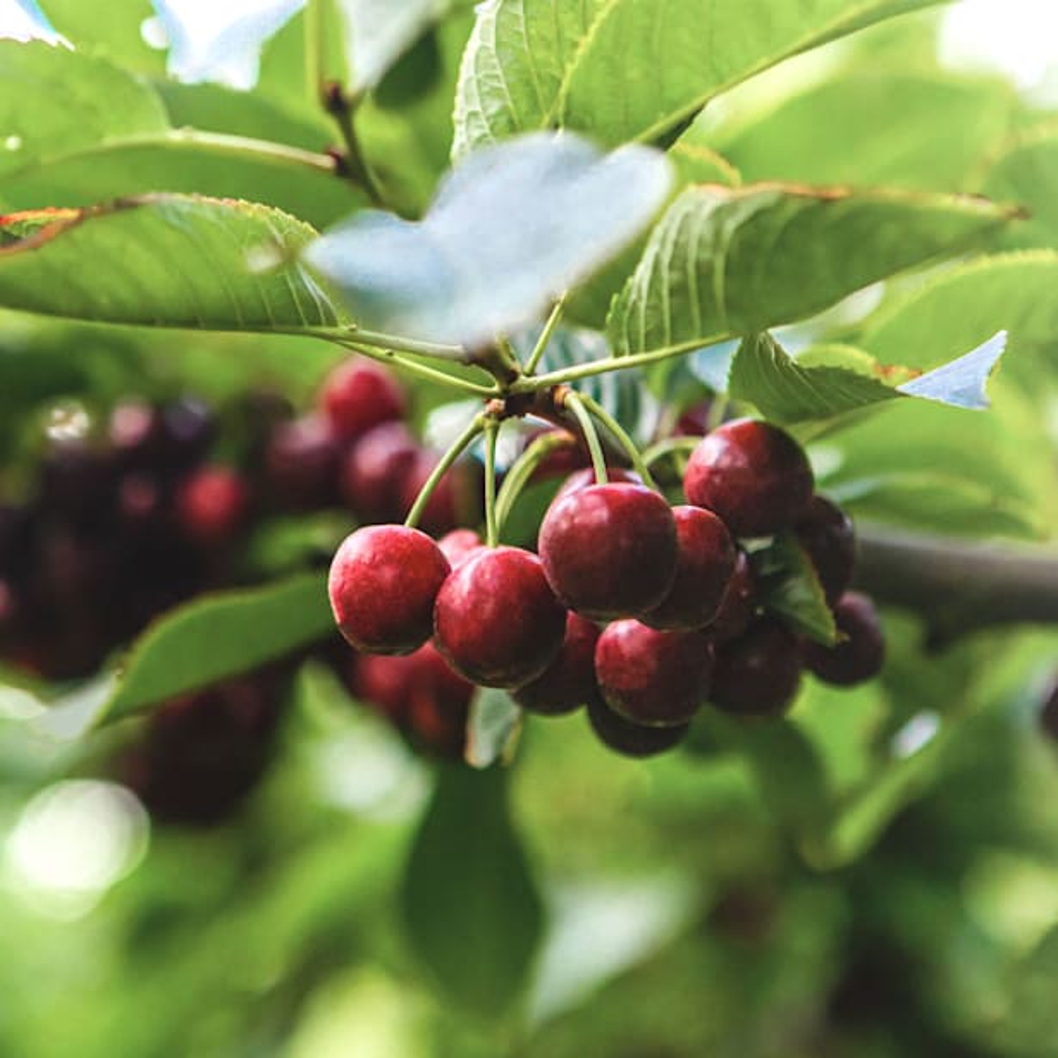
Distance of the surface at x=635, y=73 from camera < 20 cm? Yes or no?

No.

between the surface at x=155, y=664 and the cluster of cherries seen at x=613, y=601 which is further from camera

The surface at x=155, y=664.

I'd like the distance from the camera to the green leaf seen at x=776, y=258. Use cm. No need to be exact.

About 34 cm.

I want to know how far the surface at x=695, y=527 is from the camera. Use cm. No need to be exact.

About 38 cm.

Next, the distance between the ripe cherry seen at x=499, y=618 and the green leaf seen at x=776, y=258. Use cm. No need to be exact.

About 8 cm.

